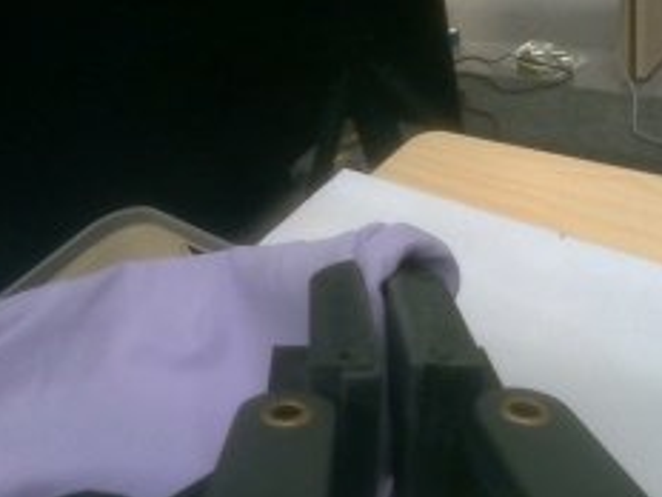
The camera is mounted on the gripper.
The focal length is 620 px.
Tell me the distance from the viewpoint to the spot at (500, 69). Answer in a sentence. -> The spot at (500, 69) is at a depth of 191 centimeters.
From the camera, how far is the spot at (580, 138)? Answer in a sentence. -> Seen from the camera, the spot at (580, 138) lies at a depth of 155 centimeters.
Estimate how far from the lens the spot at (115, 195) is. Answer in a sentence. -> The spot at (115, 195) lies at roughly 118 centimeters from the camera.
Which is nearer to the camera, would you say: the spot at (318, 121) or the spot at (506, 478)? Answer in a sentence. -> Between the spot at (318, 121) and the spot at (506, 478), the lens is nearest to the spot at (506, 478).
Distance from camera to the spot at (241, 164): does it exceed 91 centimeters? -> Yes.
Between the spot at (580, 138) and the spot at (241, 164), how far is it? Answer in a sentence. -> Measured in 3D, the distance from the spot at (241, 164) to the spot at (580, 138) is 83 centimeters.
